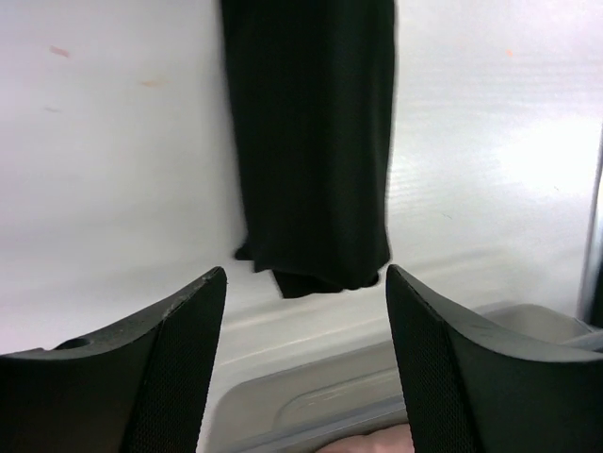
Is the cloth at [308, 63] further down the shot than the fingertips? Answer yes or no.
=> No.
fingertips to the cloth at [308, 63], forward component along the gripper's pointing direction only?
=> 4.3 inches.
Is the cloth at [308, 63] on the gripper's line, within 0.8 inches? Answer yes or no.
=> No.
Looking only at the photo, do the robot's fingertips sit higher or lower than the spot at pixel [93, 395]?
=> Higher.
